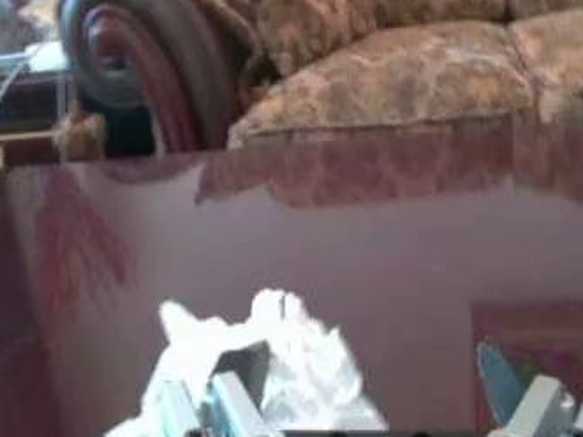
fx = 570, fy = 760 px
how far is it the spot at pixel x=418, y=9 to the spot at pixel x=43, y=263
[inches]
44.7
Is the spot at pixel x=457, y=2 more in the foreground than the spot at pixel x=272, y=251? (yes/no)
No.
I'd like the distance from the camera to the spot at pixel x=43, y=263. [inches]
16.7
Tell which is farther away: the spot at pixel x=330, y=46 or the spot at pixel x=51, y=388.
spot at pixel x=330, y=46
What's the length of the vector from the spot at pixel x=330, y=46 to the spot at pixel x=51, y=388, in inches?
37.1
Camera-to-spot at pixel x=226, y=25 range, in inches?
40.5
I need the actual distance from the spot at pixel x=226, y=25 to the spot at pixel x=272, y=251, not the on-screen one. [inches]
27.8
